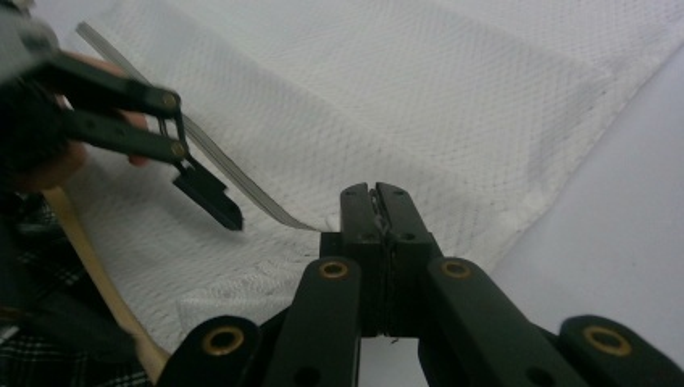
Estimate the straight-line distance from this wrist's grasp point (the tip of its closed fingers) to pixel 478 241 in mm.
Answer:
97

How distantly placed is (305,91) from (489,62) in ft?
0.43

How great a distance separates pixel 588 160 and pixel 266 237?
7.52 inches

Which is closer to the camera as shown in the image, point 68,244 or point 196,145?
point 196,145

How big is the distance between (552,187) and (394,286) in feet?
0.52

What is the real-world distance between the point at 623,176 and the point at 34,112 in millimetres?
300

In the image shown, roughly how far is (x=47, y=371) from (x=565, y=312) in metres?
0.31

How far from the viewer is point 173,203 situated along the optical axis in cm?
21.9

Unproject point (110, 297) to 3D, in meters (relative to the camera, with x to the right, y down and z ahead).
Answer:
(-0.136, 0.062, 0.205)

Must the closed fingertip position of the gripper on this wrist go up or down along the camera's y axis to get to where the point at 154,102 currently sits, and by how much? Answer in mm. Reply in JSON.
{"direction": "up", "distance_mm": 54}

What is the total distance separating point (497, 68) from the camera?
0.804ft

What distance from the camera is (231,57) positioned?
27.3 cm

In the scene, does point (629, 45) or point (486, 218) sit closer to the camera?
point (486, 218)

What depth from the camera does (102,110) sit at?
0.617 ft

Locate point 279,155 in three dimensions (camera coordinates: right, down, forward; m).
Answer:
(-0.039, -0.024, 0.221)

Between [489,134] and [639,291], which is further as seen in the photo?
[489,134]

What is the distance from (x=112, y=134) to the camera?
16.8cm

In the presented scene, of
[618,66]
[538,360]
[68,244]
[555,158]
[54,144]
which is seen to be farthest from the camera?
[68,244]

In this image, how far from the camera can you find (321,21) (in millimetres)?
292

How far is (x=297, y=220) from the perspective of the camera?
202 millimetres

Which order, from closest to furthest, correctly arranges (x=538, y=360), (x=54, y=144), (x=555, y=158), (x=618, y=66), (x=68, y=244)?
(x=538, y=360)
(x=54, y=144)
(x=555, y=158)
(x=618, y=66)
(x=68, y=244)

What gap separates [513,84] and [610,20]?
10.3 cm

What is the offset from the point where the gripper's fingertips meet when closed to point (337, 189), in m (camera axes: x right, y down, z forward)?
(-0.011, -0.009, 0.094)

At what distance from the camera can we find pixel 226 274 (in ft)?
0.62

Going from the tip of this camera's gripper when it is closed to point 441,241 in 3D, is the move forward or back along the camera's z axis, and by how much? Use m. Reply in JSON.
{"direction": "forward", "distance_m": 0.072}

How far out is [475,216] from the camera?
19.0 cm

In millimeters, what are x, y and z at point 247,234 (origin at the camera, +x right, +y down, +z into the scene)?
(-54, 24, 200)
